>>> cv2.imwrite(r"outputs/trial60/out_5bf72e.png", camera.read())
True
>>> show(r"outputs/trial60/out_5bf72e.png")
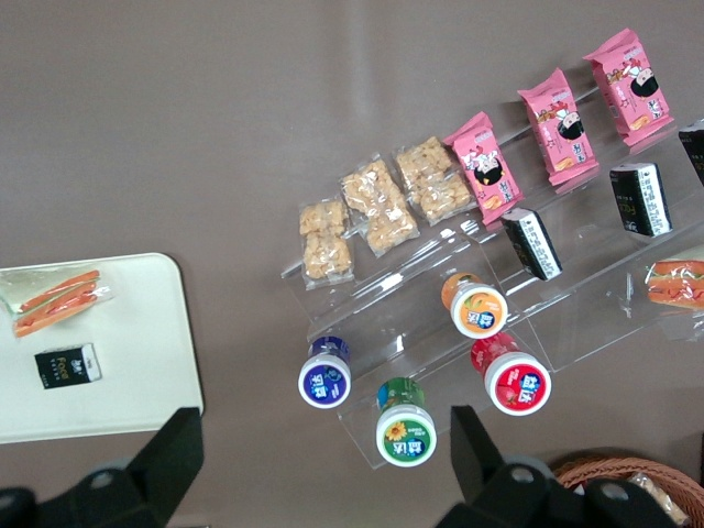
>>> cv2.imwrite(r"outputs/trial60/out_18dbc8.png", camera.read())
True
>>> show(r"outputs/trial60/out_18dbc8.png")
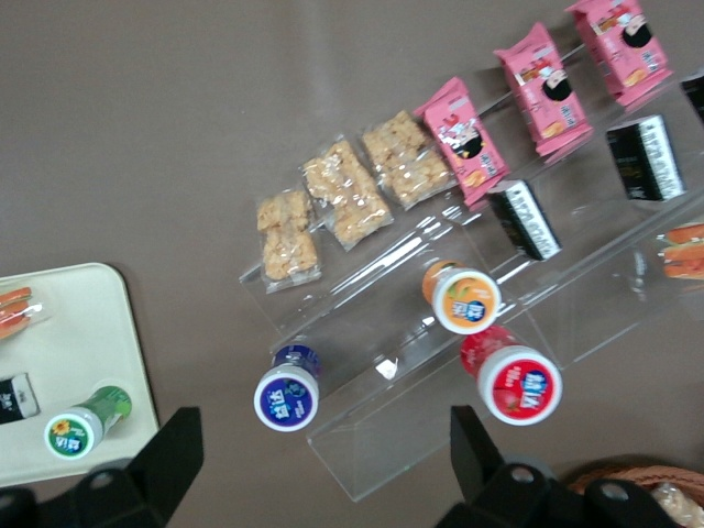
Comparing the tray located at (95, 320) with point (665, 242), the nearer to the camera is point (665, 242).
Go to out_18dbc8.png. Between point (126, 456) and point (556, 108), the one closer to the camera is point (556, 108).
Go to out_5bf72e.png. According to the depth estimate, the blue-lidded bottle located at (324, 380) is 44 centimetres from the camera.
